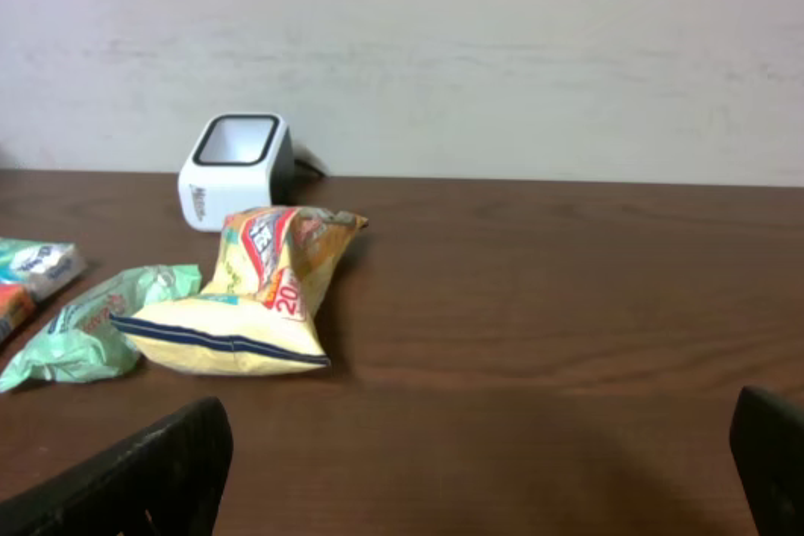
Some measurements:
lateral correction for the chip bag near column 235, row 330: Left
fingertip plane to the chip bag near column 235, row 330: 7 inches
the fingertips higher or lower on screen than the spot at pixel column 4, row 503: Higher
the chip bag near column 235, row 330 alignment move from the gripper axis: 6 inches to the left, 3 inches down
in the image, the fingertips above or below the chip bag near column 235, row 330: Below
